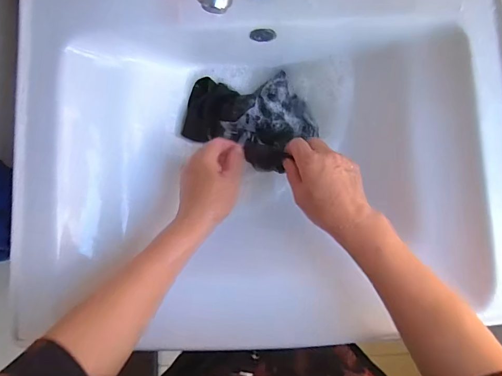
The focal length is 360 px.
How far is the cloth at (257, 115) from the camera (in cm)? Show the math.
Endpoints: (181, 131), (318, 131)
Real span ~ 19.6 cm
Apparent span = 318 - 181 = 137 px
Depth = focal length * real span / apparent span = 360 * 19.6 / 137 = 51.5 cm
